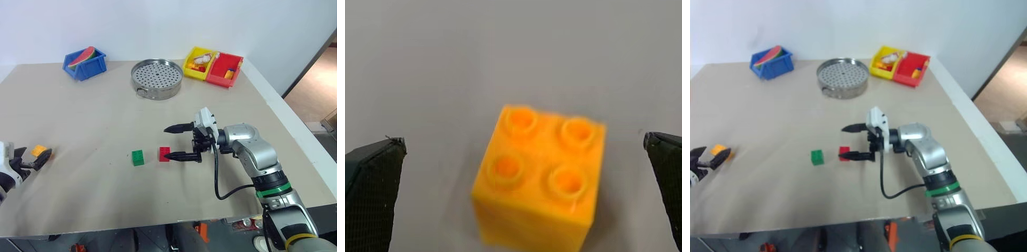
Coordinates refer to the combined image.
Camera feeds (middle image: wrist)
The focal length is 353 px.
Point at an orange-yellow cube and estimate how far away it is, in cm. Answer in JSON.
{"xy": [540, 183], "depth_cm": 10.3}
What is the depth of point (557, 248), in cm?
11.1
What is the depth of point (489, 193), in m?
0.102
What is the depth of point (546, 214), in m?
0.099
